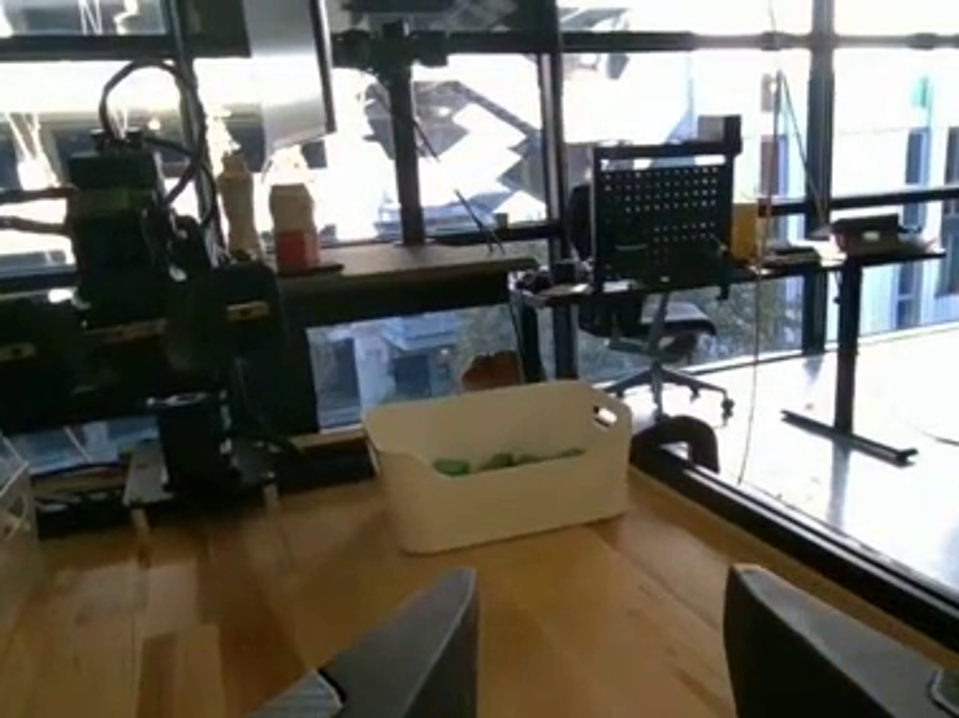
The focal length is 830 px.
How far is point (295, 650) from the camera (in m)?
0.485
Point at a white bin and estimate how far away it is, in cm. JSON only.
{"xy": [452, 511], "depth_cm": 59.5}
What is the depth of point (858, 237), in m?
2.868
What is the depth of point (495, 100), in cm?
373.6
